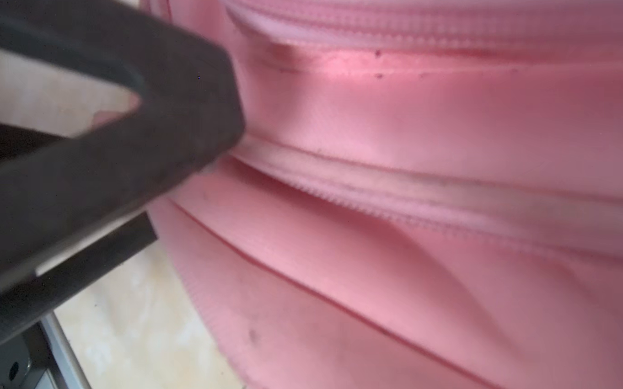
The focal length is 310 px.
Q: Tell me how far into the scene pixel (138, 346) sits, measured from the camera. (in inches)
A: Somewhere near 5.5 inches.
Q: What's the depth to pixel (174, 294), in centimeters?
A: Pixel (174, 294) sits about 13.7 centimeters away.
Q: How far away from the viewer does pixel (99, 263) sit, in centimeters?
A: 9.3 centimeters from the camera.
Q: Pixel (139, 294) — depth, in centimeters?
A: I'd estimate 14.5 centimeters.
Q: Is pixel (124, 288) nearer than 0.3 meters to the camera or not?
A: Yes
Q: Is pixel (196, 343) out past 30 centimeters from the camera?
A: No
